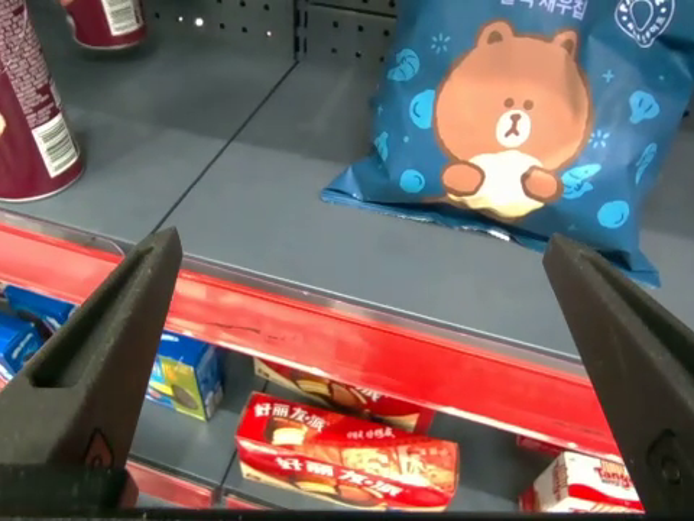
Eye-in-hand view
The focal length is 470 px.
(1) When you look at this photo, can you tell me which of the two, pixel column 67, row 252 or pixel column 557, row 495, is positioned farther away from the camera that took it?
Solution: pixel column 557, row 495
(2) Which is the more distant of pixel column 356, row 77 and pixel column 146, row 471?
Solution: pixel column 146, row 471
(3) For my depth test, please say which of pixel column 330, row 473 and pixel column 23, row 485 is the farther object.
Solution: pixel column 330, row 473
